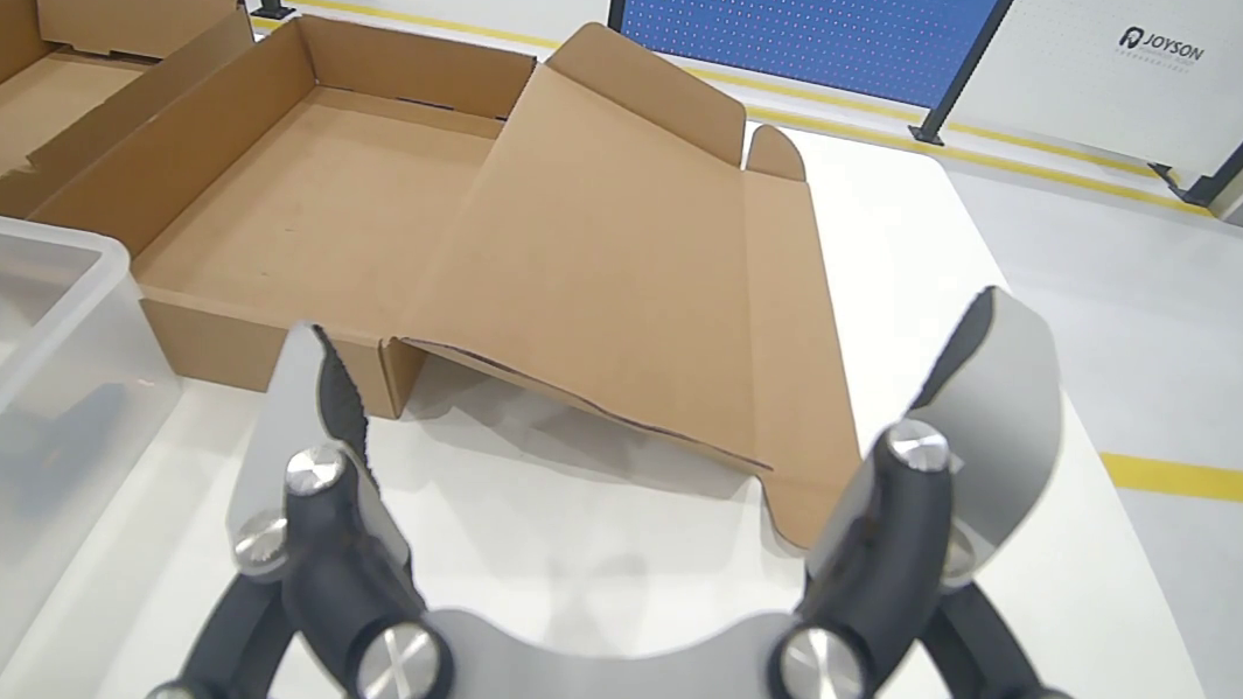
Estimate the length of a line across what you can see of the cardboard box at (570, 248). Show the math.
Physical span ~ 48.2 cm
Opposite edges: (138, 129), (834, 322)
Span in pixels = sqrt((834 - 138)**2 + (322 - 129)**2) = 722 px
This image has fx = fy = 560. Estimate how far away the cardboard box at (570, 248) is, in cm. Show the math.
Depth = focal length * physical span / span in pixels = 560 * 48.2 / 722 = 37.4 cm
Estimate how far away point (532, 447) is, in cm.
30.4
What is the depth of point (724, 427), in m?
0.317
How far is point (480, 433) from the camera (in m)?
0.304
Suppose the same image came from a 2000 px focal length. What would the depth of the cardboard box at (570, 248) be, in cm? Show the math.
Depth = focal length * physical span / span in pixels = 2000 * 48.2 / 722 = 133.5 cm
